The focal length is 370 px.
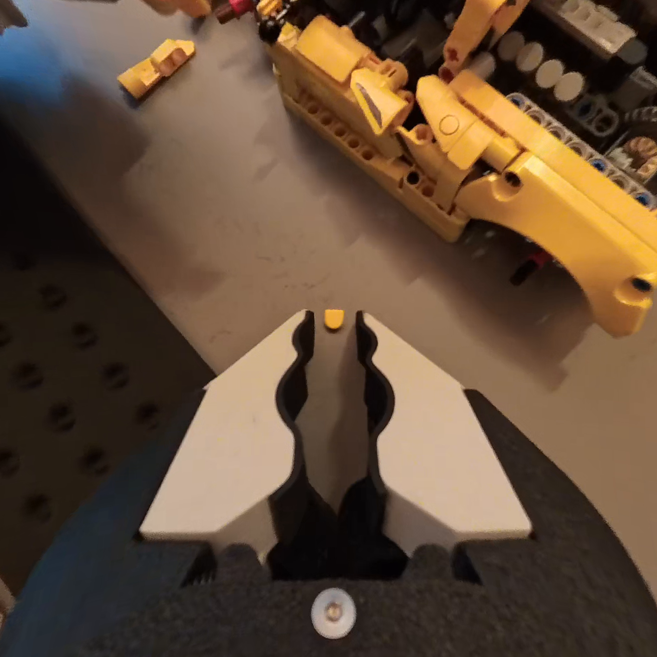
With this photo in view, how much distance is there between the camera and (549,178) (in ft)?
0.364

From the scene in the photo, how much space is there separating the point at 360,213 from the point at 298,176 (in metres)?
0.033

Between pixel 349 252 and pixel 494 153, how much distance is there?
6.6 centimetres

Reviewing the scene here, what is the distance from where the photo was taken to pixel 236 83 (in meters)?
0.184

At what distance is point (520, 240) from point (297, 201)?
0.097 metres

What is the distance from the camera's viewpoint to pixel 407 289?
0.519ft

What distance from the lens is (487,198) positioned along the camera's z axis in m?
0.122

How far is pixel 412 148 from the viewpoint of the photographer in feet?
0.427

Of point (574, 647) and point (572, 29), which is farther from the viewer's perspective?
point (572, 29)

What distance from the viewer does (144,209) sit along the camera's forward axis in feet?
0.582

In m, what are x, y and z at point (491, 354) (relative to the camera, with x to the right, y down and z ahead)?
(0.067, 0.011, 0.150)

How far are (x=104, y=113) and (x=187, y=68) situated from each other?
0.146 feet

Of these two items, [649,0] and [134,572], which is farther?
[649,0]

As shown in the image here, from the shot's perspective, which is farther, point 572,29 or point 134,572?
point 572,29

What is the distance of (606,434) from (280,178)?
0.564ft

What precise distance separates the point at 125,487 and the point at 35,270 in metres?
0.127

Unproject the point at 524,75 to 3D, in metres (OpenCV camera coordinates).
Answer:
(0.068, -0.087, 0.134)

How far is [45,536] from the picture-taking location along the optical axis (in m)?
0.130

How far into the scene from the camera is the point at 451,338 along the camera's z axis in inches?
6.01

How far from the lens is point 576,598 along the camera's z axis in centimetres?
5.1

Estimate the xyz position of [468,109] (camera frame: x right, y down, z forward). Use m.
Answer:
(0.044, -0.068, 0.121)
